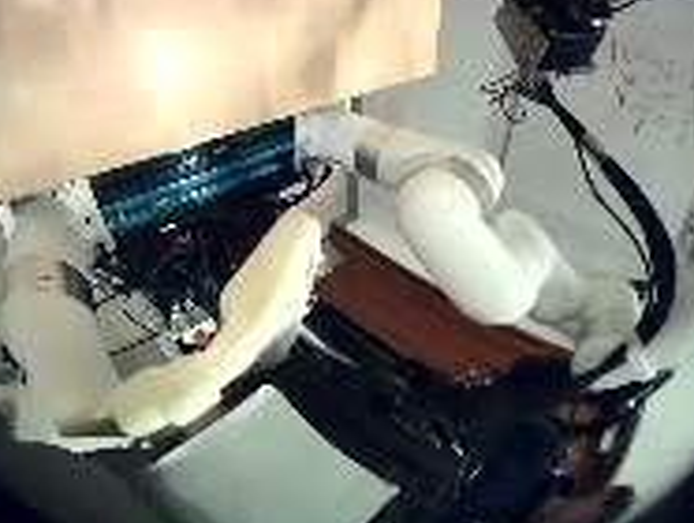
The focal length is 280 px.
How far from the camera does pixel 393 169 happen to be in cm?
37.2

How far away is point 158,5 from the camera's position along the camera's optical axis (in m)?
0.156

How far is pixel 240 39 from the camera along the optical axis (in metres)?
0.237

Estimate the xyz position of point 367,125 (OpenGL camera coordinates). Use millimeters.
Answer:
(33, 200, -397)

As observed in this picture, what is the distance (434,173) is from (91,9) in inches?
15.31

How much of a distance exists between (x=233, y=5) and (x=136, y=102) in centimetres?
15.4

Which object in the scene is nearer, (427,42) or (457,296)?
(457,296)

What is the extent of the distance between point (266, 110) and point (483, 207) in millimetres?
300

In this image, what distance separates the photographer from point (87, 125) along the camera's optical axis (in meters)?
0.196

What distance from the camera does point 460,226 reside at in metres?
0.286

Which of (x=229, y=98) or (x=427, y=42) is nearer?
(x=229, y=98)

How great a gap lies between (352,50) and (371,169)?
0.674 feet

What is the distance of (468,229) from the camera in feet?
0.938

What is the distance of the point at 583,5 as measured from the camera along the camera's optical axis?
90 millimetres

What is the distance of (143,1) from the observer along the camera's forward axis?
0.476 feet

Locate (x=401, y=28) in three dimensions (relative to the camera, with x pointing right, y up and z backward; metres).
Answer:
(0.118, 0.439, -0.418)

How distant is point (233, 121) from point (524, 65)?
12.65 inches

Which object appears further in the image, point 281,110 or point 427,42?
point 427,42

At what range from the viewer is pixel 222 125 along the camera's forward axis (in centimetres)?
30.0

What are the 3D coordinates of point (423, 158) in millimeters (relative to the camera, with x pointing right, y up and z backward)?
(99, 123, -343)

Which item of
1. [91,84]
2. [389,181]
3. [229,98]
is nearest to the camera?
[91,84]

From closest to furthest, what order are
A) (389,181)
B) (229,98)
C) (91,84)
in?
(91,84), (229,98), (389,181)

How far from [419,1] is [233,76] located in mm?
466
